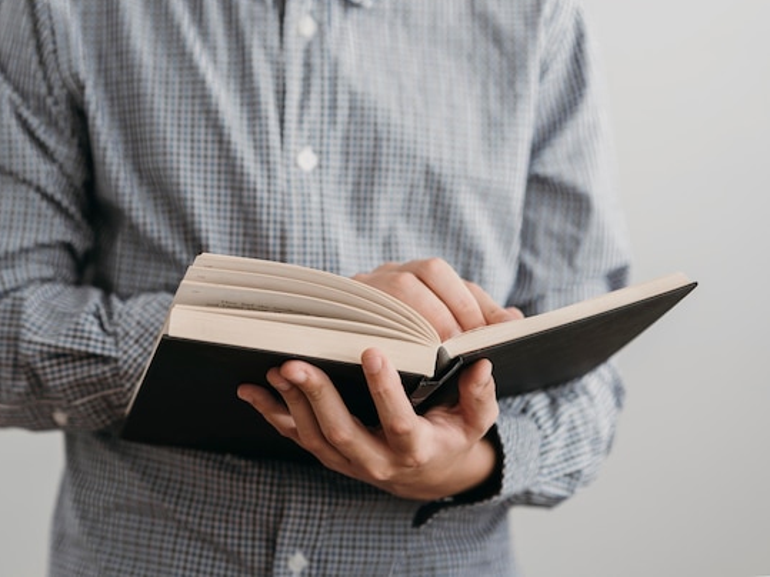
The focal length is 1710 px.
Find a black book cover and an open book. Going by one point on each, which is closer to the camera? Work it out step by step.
Black book cover: pixel (237, 429), depth: about 98.7 cm
Open book: pixel (336, 336), depth: about 82.6 cm
Depths: 82.6 < 98.7
Closer to the camera: open book
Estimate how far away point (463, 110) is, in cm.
113.3
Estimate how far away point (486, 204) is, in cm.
113.2
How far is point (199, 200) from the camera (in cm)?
110.1
